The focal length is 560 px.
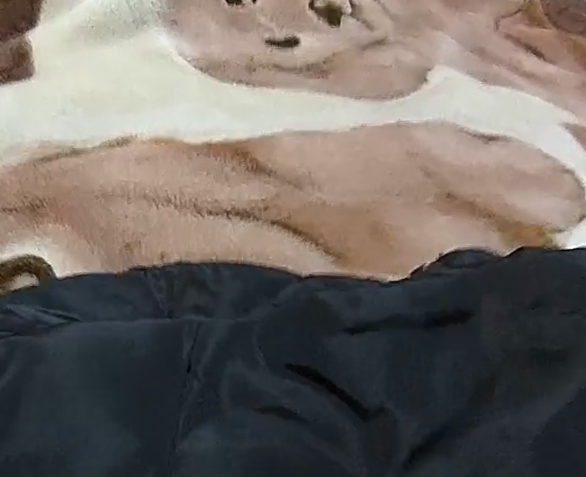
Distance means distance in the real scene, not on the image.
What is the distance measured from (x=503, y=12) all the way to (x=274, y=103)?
460mm

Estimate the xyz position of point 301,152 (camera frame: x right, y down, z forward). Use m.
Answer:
(0.006, -0.048, 0.312)

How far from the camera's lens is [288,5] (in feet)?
1.556

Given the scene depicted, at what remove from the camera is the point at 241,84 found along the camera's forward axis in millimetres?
387

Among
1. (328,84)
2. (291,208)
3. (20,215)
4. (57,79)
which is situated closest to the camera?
(20,215)

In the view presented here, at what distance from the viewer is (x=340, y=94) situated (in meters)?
0.392

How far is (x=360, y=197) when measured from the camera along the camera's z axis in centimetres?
29.3

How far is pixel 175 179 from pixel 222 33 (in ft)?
0.675

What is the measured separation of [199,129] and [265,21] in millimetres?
185

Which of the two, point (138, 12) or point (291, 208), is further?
point (138, 12)

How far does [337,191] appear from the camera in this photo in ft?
0.959

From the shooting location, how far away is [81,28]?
1.308 feet

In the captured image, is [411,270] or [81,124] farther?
[81,124]

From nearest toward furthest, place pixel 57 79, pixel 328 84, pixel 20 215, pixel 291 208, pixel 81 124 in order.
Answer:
pixel 20 215, pixel 291 208, pixel 81 124, pixel 57 79, pixel 328 84

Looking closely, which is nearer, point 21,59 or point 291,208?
point 291,208

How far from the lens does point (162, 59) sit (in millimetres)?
393

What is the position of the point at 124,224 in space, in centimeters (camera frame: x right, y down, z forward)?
(-7.8, -0.7, 25.1)

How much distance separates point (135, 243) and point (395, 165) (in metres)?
0.160

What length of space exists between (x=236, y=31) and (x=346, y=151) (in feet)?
0.585

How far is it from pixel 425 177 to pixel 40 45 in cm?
29.0

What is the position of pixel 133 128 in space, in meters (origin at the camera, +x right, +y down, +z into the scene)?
(-0.090, -0.066, 0.310)

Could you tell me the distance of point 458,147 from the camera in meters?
0.357

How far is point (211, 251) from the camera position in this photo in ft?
0.815
